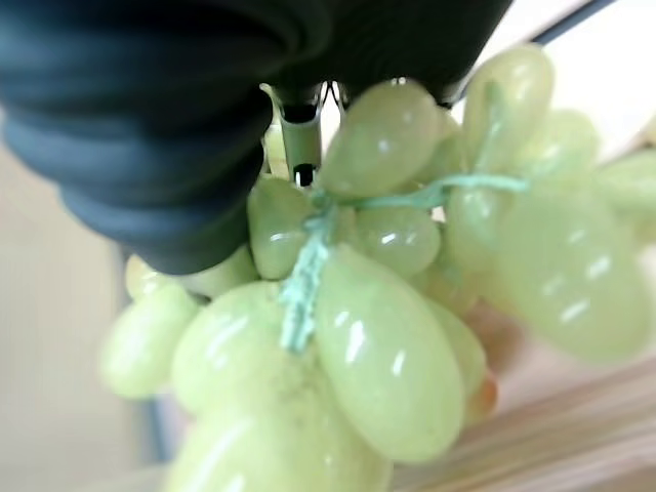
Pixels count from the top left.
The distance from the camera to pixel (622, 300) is 67 millimetres.
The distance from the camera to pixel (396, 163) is 74 millimetres.
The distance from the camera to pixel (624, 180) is 77 millimetres.
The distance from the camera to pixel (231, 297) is 76 millimetres.
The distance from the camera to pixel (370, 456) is 72 millimetres.
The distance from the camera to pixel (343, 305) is 66 millimetres.
